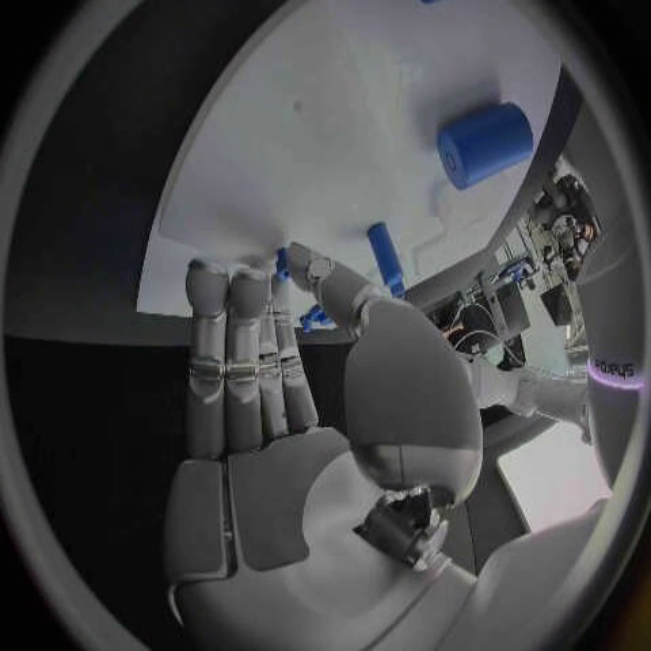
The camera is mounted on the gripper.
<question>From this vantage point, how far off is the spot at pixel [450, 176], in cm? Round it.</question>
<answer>9 cm.</answer>
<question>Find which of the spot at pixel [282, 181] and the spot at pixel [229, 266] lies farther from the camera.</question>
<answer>The spot at pixel [229, 266].</answer>
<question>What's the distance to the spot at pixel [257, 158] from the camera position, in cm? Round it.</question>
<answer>7 cm.</answer>
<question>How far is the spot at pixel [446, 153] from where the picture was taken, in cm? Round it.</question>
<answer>8 cm.</answer>
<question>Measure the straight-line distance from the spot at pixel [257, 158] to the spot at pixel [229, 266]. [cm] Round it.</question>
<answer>8 cm.</answer>
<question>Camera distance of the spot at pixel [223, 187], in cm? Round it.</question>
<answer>7 cm.</answer>
